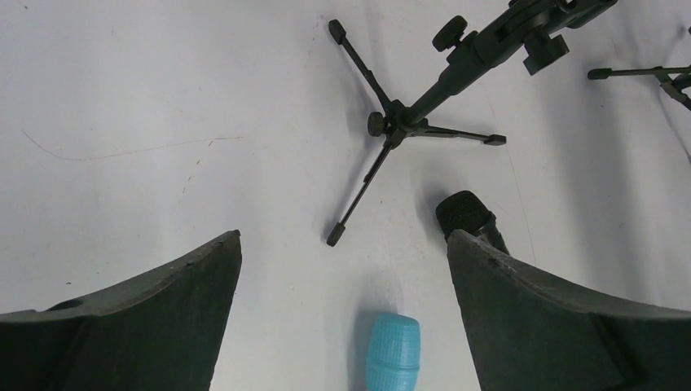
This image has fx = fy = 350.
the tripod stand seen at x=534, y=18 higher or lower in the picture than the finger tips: Higher.
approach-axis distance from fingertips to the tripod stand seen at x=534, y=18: 8.7 cm.
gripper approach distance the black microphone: 10.4 cm.
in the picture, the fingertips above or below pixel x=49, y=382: Above.
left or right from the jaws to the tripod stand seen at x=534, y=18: Right.
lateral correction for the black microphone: Right.
